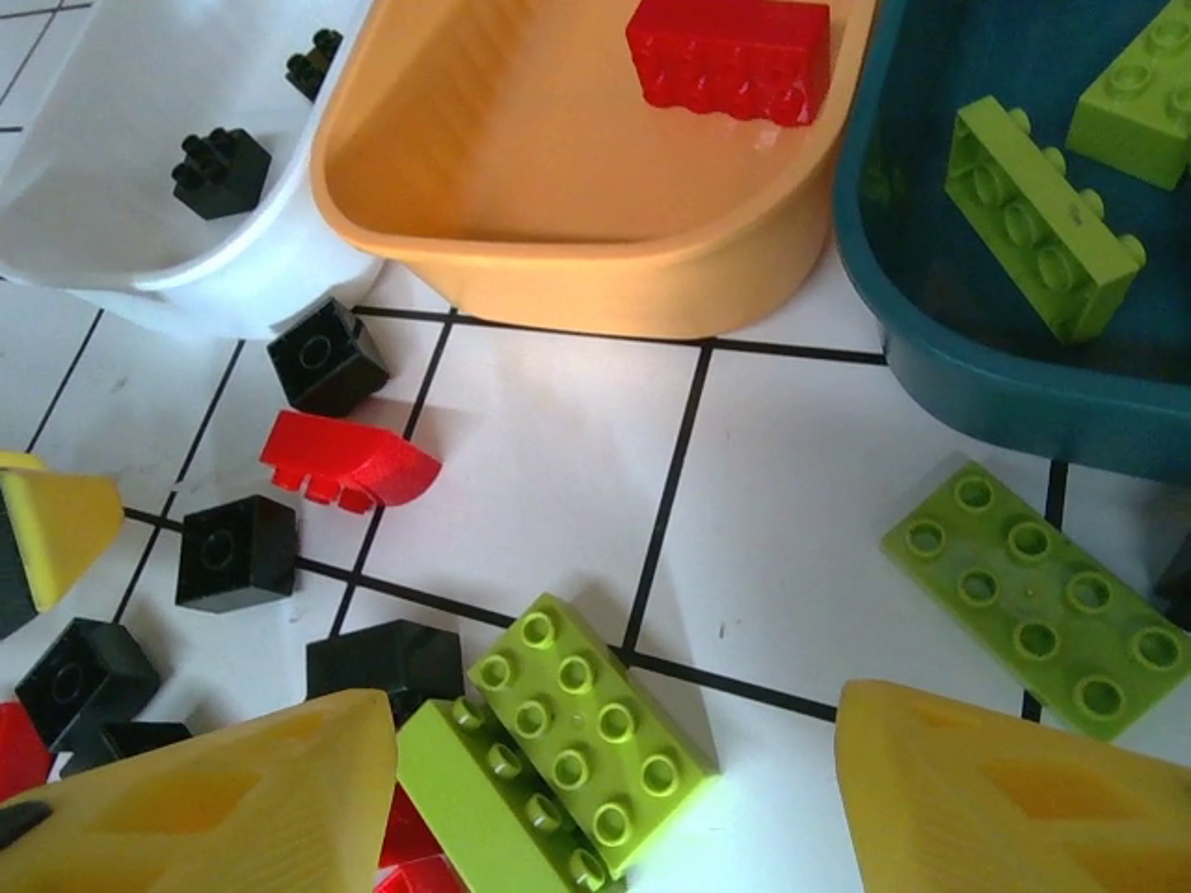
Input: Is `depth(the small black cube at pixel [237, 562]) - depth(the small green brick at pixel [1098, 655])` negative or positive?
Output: Positive
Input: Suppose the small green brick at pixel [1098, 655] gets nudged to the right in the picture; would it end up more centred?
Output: No
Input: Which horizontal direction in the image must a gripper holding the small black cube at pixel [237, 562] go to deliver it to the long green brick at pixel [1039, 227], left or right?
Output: Right
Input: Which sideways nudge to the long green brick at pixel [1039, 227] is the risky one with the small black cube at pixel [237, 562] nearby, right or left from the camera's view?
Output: Left
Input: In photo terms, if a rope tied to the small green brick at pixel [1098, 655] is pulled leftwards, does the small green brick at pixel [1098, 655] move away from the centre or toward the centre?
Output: Toward the centre
